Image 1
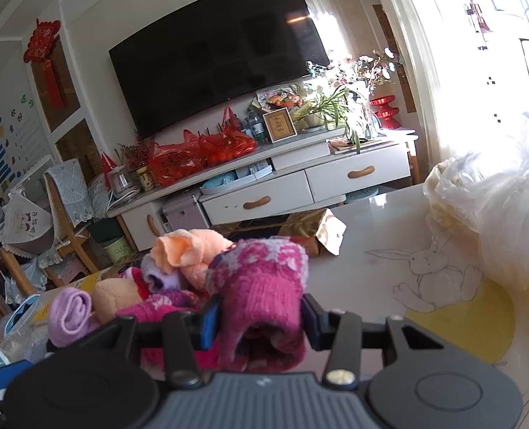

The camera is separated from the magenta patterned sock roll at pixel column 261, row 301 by 0.108m.
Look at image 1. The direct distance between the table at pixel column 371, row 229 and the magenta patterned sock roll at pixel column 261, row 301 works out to 0.280m.
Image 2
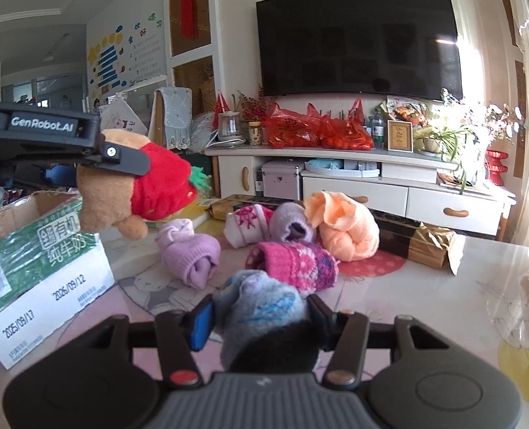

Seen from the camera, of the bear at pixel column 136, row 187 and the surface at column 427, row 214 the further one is the surface at column 427, row 214.
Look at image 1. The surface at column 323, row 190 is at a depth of 1.323m.
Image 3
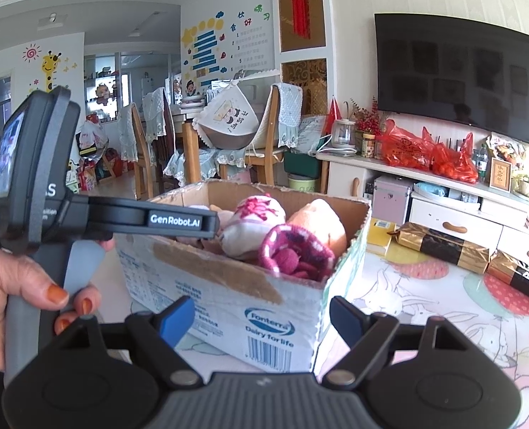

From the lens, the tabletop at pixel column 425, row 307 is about 0.325m away.
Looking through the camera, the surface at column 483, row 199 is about 1.057m away.
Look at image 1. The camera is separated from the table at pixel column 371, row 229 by 0.344m.
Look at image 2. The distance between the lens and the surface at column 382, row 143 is 1.315m.
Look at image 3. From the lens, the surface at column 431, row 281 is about 0.383m away.
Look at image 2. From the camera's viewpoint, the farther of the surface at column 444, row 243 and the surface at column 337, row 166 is the surface at column 337, row 166.
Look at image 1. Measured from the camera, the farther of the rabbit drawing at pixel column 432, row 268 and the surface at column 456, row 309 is the rabbit drawing at pixel column 432, row 268.
